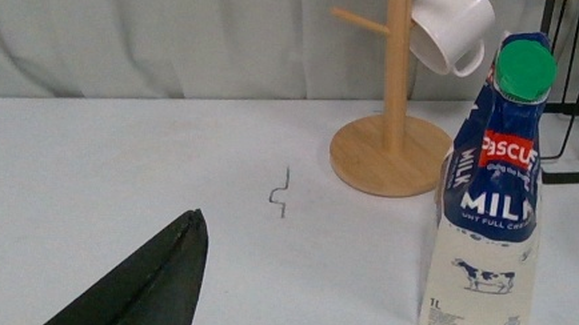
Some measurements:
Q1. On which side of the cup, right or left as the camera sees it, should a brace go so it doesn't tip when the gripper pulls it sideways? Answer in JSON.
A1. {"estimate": "left"}

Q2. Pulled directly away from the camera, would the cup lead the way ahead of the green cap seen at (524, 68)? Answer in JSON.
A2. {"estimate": "yes"}

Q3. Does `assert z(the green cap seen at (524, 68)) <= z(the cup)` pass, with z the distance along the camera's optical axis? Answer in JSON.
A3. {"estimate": "yes"}

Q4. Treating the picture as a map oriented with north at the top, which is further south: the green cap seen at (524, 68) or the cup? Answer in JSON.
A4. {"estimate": "the green cap"}

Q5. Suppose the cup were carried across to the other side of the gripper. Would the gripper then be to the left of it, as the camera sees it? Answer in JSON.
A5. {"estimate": "no"}

